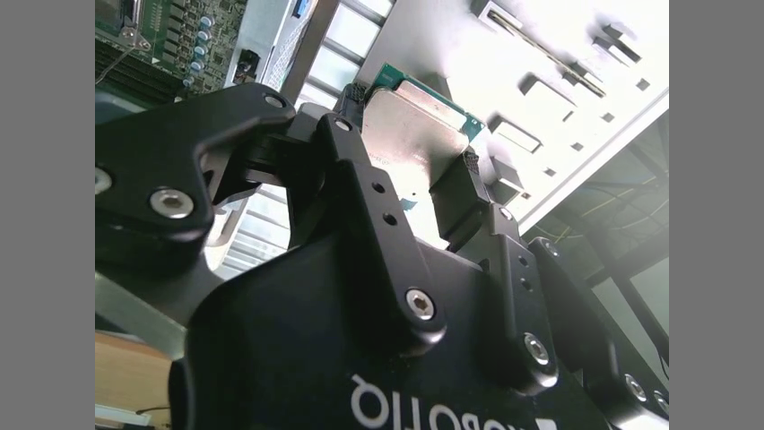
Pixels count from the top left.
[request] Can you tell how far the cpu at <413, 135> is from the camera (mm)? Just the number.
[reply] 144
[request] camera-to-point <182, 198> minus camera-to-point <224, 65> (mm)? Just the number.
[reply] -252
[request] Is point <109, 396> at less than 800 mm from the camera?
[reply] nope
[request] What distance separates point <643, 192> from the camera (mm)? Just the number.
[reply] 1380
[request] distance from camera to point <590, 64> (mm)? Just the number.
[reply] 326
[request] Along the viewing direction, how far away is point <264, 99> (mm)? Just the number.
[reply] 105
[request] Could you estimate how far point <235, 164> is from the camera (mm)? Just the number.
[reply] 105
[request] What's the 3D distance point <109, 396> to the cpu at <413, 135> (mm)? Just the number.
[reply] 1387
